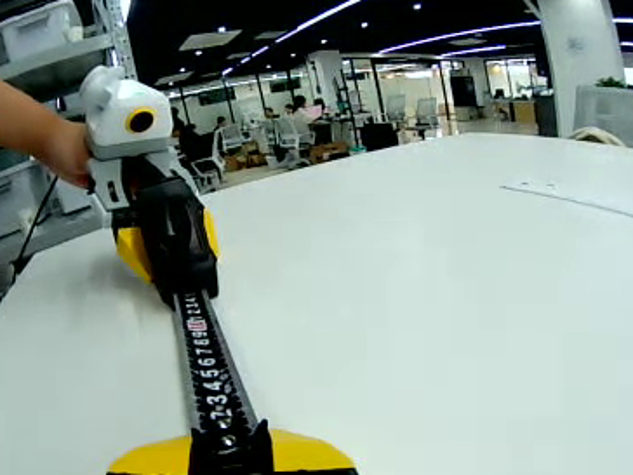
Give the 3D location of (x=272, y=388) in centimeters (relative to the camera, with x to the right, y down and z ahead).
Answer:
(-1.8, 6.7, 15.3)

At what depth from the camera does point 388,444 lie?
0.379ft

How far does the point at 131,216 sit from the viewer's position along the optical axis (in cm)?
27.6

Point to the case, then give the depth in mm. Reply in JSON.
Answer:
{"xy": [171, 237], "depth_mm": 232}

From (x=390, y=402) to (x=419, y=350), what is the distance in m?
0.04

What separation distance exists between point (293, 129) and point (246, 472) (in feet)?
17.22

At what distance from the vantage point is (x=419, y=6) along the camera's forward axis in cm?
482.8

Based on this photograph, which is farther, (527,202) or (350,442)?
(527,202)

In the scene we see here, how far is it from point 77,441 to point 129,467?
8.0 centimetres

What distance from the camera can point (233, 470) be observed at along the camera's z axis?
0.10 metres

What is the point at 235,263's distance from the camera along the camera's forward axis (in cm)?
30.7

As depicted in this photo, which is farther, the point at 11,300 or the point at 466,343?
the point at 11,300

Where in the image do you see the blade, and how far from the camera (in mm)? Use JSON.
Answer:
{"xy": [207, 376], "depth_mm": 146}

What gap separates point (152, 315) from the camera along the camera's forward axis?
231mm

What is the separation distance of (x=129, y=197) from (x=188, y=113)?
5.50m

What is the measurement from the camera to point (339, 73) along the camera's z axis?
5.51m

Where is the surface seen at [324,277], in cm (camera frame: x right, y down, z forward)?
(0.6, 2.8, 25.7)

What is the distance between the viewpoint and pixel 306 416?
134 mm
